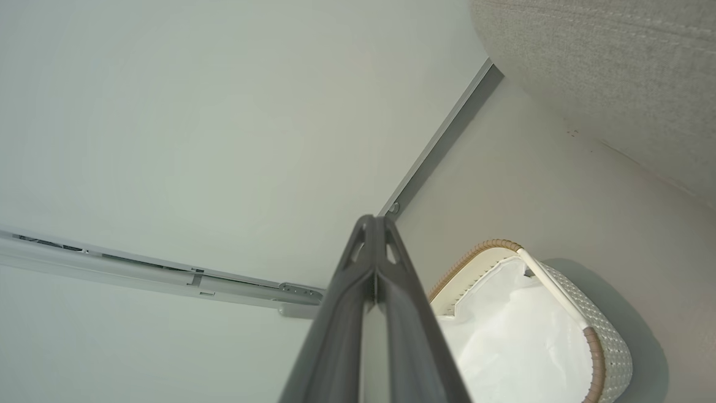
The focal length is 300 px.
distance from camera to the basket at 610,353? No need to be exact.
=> The camera is 28 cm from the basket at 610,353.
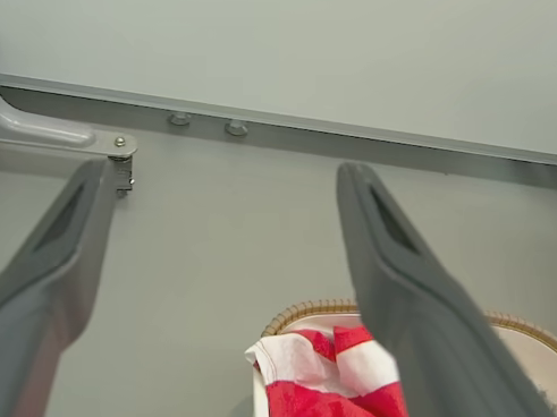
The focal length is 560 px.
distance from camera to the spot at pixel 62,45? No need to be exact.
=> The camera is 72 cm from the spot at pixel 62,45.
